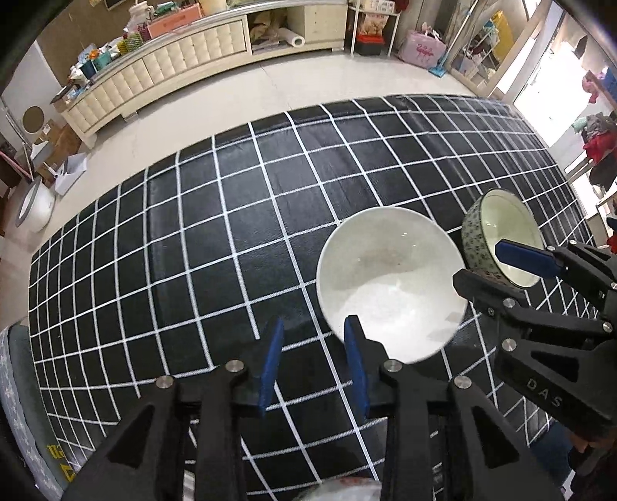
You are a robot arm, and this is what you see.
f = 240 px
How far is the glazed bowl at (x=504, y=218) from where the picture was taken? Measure in mm. Reply in plain English. The glazed bowl at (x=504, y=218) sits 204mm from the camera.
